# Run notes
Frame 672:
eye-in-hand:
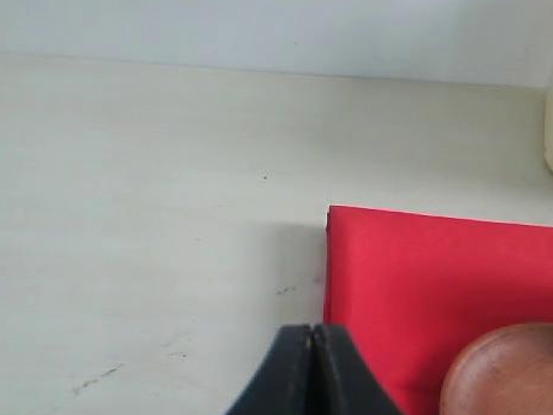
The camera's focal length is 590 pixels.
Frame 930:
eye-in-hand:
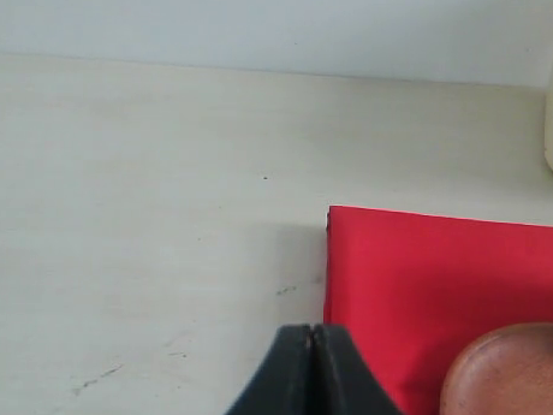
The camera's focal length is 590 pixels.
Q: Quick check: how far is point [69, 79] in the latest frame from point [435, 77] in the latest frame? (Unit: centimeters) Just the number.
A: 39.8
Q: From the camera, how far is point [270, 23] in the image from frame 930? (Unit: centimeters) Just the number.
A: 64.3
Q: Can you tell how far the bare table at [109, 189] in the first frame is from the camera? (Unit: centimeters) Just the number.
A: 47.8
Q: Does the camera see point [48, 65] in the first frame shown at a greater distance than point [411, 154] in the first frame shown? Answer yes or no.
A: Yes.
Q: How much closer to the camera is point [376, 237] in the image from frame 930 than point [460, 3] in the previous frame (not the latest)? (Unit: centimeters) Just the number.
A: 20.6
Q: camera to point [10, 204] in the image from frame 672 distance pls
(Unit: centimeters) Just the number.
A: 45.9
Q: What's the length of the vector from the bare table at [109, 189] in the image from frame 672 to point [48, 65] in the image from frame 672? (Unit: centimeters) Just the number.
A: 27.6
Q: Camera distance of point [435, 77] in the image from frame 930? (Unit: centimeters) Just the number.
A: 65.7
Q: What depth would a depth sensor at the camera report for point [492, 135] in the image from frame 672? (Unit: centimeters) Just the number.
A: 55.8
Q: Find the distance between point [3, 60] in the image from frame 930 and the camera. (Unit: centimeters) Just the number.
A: 68.8
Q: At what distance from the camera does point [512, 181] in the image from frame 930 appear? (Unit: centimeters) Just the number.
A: 49.1
